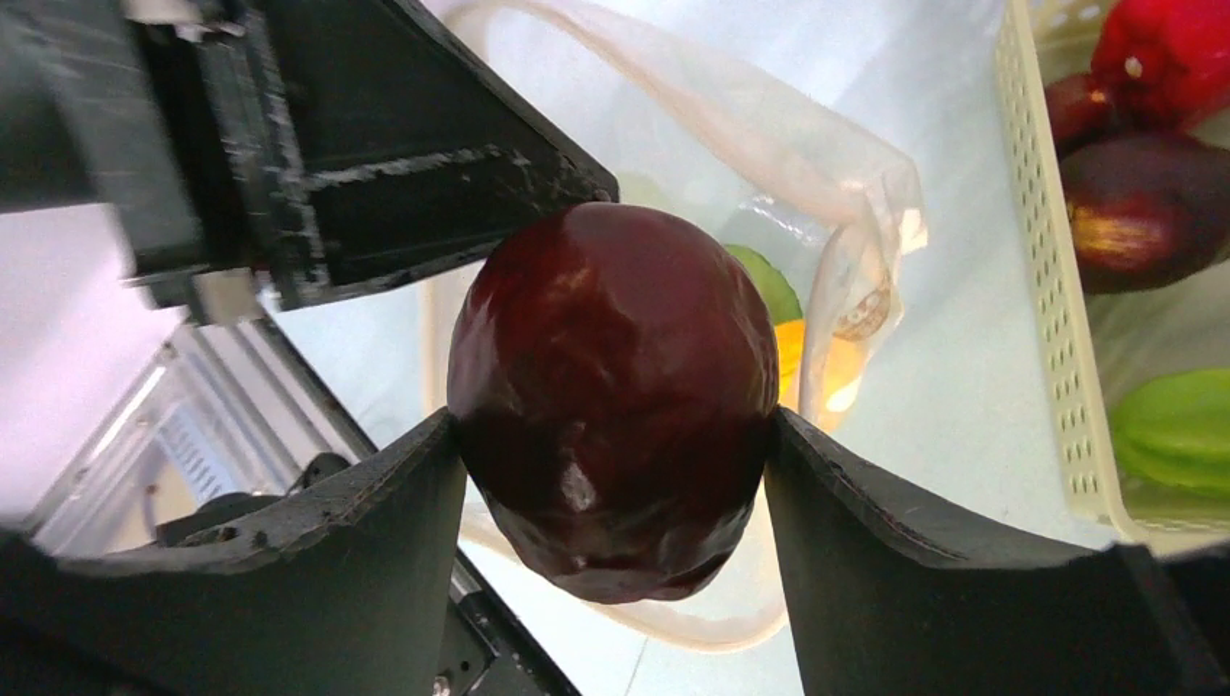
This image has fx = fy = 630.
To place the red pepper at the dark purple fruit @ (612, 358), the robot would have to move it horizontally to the left in the image.
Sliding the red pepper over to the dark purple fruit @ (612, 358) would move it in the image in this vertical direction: down.
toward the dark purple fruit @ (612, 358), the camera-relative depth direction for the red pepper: closer
